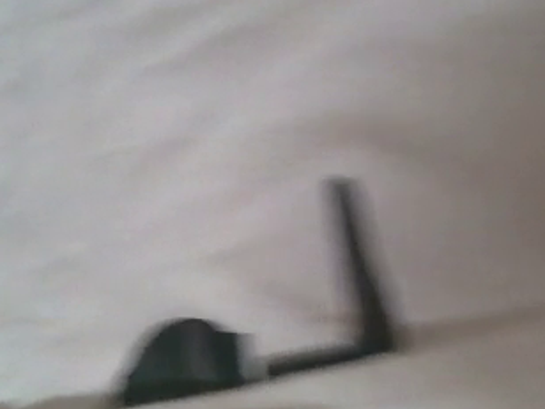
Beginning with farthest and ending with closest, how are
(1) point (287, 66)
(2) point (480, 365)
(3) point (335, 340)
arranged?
(1) point (287, 66)
(3) point (335, 340)
(2) point (480, 365)

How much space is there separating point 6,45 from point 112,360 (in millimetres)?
132

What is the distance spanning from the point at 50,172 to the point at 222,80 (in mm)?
80

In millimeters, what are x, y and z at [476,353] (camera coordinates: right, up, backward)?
(43, -31, -143)

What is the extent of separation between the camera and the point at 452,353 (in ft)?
0.48

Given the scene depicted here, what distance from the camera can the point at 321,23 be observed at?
0.18 metres

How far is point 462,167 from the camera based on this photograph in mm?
152

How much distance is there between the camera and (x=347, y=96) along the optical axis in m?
0.17

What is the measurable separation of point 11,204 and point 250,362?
12.4 centimetres

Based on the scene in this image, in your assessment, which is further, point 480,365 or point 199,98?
point 199,98

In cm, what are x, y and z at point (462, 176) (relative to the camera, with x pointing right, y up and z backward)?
(4.2, 0.6, -15.2)

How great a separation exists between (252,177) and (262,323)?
39 mm

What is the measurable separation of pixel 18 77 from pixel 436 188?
0.577 ft

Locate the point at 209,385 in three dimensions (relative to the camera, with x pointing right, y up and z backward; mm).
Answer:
(-17, -49, -189)

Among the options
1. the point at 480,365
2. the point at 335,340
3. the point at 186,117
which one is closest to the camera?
the point at 480,365

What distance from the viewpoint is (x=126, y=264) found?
0.22 m

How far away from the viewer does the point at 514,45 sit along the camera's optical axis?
14.9cm

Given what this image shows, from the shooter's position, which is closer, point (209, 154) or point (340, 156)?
point (340, 156)

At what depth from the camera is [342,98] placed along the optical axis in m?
0.17

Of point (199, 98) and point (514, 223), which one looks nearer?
point (514, 223)

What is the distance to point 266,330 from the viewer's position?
179 millimetres

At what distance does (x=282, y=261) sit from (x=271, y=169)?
0.03 meters

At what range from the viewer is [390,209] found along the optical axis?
0.531 ft
